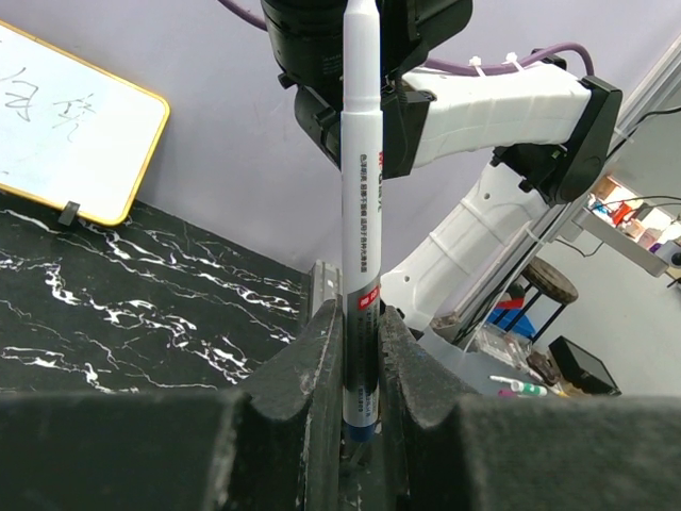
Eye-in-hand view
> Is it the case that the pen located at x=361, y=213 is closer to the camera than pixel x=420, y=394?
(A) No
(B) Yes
(A) No
